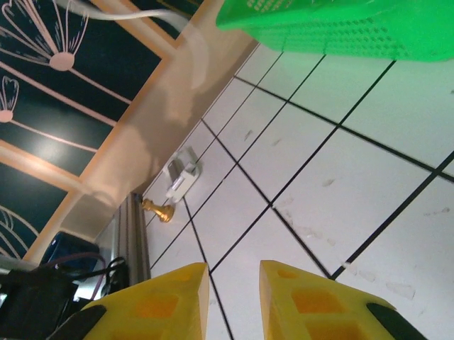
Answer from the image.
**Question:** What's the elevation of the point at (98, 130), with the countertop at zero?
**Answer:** Around 0.131 m

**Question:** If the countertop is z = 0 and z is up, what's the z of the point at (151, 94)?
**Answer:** Around 0.086 m

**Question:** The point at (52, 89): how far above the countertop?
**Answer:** Around 0.234 m

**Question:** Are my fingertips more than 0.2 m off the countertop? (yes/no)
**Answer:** No

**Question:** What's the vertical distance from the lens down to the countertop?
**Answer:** Around 0.190 m

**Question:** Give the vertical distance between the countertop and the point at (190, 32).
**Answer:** Around 0.094 m

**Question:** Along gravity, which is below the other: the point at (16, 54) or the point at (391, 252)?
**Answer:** The point at (391, 252)

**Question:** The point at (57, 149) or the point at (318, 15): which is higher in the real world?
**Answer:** The point at (57, 149)

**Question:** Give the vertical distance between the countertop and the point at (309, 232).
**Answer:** Around 0.000 m

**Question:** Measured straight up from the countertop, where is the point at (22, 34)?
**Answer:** Around 0.309 m

